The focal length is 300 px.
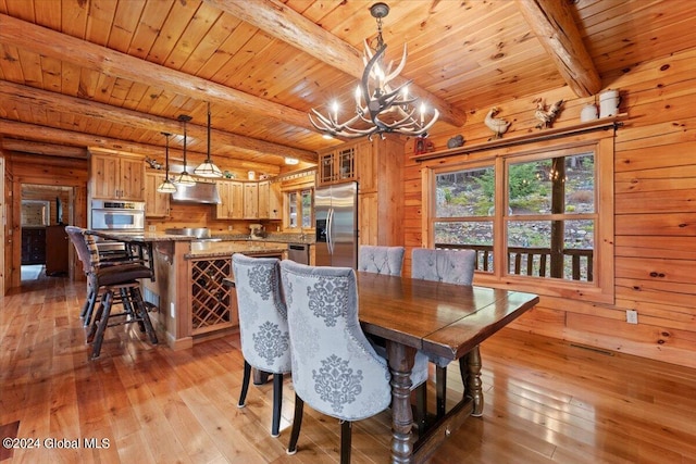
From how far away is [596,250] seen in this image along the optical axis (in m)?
3.01

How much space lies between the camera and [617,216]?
286 cm

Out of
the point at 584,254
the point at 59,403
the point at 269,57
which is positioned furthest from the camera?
the point at 584,254

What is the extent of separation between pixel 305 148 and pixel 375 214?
2.17 meters

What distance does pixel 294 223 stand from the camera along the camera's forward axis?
6.64 metres

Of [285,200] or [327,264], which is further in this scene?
[285,200]

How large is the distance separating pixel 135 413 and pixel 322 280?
165 cm

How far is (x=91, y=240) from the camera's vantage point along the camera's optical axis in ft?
8.75

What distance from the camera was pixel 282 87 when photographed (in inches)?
121

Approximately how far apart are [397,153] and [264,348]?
343cm

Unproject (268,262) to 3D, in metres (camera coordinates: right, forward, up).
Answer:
(-0.42, 1.60, -0.16)

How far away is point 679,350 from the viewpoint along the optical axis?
2555mm

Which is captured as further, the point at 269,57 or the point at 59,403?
the point at 269,57

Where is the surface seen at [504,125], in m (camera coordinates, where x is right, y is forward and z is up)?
(1.77, 3.45, 1.21)

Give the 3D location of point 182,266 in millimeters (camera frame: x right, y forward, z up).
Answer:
(-1544, 2828, -324)

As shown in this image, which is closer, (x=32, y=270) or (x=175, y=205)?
(x=175, y=205)

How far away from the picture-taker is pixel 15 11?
1980mm

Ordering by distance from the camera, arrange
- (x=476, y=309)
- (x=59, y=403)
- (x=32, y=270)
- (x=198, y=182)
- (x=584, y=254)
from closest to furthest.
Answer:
(x=476, y=309)
(x=59, y=403)
(x=584, y=254)
(x=198, y=182)
(x=32, y=270)

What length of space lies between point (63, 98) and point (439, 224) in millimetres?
4553

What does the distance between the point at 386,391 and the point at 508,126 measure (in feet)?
10.9

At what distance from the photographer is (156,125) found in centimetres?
381

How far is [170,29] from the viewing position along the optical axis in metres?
2.20

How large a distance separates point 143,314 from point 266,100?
253cm
